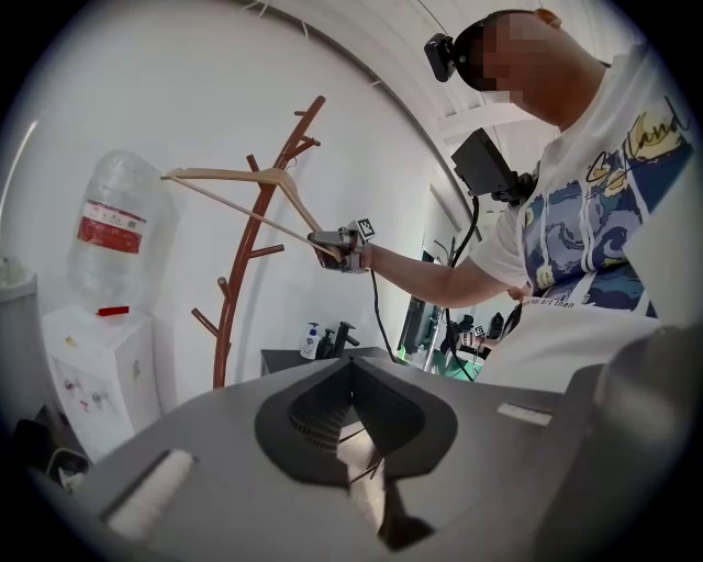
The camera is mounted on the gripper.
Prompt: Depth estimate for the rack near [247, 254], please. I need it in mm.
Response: 357mm.

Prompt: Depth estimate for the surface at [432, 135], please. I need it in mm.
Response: 1140mm.

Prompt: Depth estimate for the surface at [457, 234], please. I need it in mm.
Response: 2443mm.

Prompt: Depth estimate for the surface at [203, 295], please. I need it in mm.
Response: 503mm.

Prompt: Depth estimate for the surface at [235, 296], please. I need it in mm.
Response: 348mm.

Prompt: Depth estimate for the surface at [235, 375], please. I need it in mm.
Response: 589mm.

